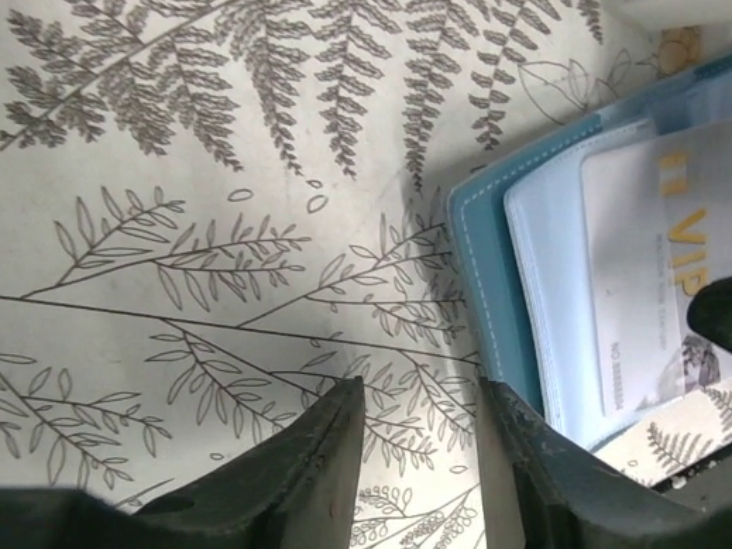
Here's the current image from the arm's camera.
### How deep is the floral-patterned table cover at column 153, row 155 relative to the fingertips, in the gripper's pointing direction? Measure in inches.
0.7 inches

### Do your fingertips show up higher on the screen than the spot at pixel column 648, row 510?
Yes

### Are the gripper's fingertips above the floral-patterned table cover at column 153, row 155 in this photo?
No

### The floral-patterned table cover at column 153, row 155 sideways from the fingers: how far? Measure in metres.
Left: 0.051 metres

